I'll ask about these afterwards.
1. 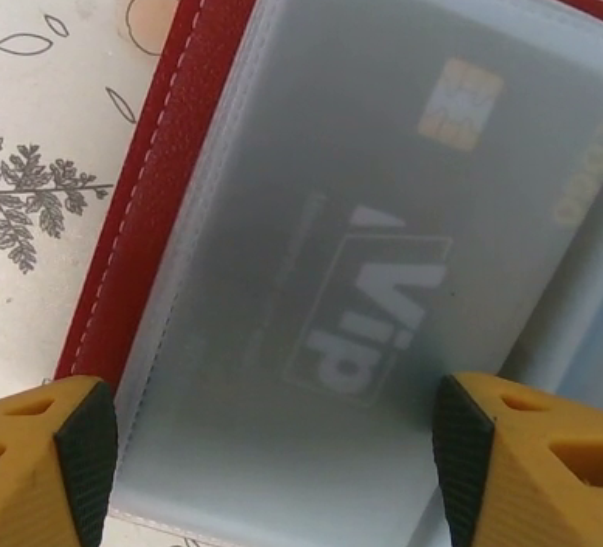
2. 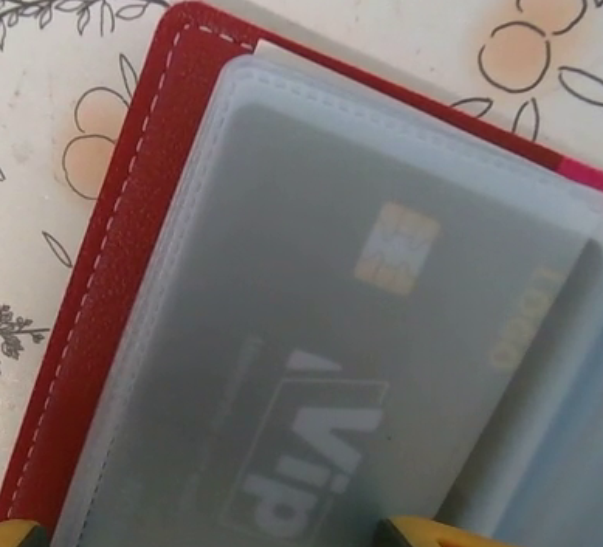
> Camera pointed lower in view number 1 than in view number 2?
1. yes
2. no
1.
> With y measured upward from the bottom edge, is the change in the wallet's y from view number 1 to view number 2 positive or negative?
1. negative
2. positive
1.
